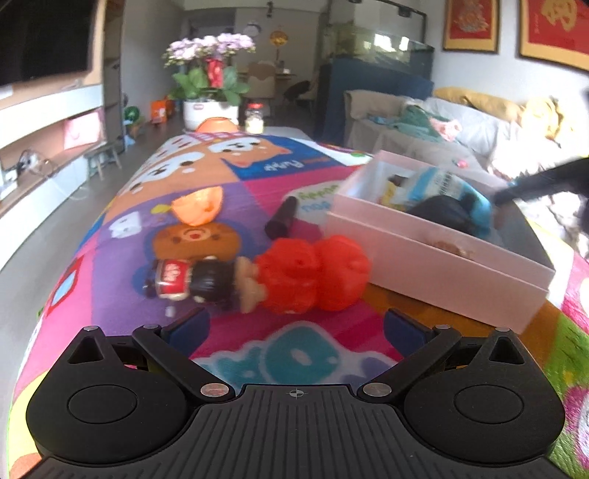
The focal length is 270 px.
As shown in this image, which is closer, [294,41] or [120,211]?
[120,211]

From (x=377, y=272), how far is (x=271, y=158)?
29.4 cm

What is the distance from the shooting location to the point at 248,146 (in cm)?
46.6

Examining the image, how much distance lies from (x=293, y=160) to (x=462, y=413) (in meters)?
0.432

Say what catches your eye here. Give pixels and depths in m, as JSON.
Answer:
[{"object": "red doll", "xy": [306, 275], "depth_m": 0.163}, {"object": "blue packet", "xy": [449, 184], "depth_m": 0.256}, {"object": "dark cylinder", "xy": [282, 219], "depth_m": 0.276}, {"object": "pink box", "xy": [442, 273], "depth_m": 0.182}, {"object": "worktop", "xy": [110, 295], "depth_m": 0.170}, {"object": "red label", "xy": [184, 282], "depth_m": 0.169}]

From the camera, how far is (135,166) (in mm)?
1876

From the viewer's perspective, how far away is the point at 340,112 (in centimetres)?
201.5

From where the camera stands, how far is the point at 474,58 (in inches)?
55.87

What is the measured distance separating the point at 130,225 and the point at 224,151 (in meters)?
0.231

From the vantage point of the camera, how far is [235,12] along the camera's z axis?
3.824 metres

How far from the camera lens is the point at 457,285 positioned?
0.179 metres

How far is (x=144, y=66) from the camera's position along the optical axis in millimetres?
2659

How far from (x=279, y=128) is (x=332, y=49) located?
1.408 metres

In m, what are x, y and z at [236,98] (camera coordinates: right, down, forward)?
(-0.242, -0.601, 1.018)

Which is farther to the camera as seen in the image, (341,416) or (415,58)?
(415,58)

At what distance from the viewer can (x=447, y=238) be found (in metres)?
0.182

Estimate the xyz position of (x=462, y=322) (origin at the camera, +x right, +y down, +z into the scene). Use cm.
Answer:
(13.5, 6.5, 18.7)

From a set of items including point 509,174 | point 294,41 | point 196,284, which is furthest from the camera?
point 294,41
